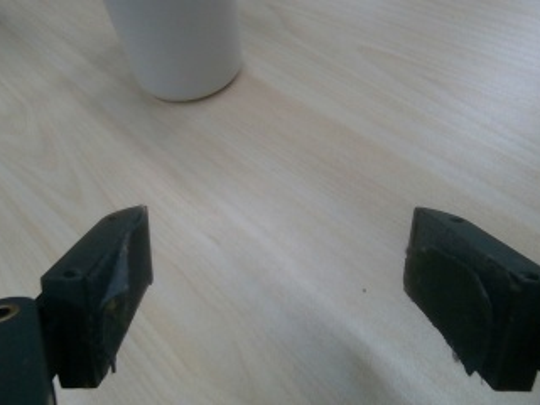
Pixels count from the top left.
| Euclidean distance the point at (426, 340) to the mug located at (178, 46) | 177 mm |
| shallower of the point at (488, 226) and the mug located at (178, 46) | The point at (488, 226) |
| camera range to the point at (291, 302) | 147 mm |
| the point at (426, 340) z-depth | 137 mm |
